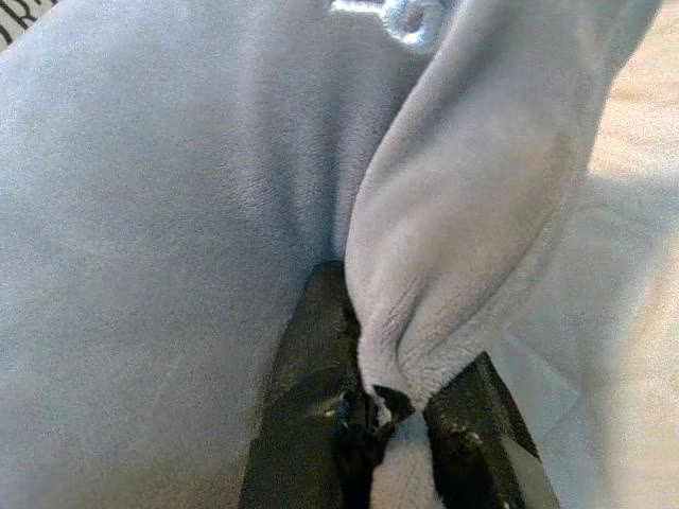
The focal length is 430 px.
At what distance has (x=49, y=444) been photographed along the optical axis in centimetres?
8.2

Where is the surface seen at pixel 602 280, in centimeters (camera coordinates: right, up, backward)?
(16.2, -1.8, -26.1)

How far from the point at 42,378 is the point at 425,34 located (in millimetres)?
102

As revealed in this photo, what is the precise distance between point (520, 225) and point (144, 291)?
75mm

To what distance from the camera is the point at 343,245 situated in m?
0.092

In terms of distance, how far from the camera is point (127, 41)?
0.105 m

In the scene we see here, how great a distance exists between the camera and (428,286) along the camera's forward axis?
65mm

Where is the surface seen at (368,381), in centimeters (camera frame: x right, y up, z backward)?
(0.5, -1.9, -6.3)

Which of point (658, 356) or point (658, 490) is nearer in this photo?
point (658, 490)

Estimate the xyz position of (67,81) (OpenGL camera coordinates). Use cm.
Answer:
(-6.6, 4.1, -10.4)

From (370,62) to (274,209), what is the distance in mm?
37

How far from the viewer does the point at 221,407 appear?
0.086 meters

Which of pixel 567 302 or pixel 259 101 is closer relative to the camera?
pixel 259 101

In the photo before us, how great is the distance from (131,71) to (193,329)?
63mm

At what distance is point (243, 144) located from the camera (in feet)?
0.310

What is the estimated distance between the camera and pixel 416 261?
6.6 centimetres

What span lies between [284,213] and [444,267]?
4.2 cm

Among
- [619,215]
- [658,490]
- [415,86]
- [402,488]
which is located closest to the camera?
[402,488]

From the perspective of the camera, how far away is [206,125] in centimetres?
9.6

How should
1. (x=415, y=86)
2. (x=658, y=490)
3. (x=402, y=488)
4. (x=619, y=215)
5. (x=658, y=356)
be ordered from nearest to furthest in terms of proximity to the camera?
(x=402, y=488)
(x=415, y=86)
(x=658, y=490)
(x=658, y=356)
(x=619, y=215)

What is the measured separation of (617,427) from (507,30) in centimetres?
20.8

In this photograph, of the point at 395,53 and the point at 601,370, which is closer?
the point at 395,53

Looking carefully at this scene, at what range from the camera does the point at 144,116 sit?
99 millimetres
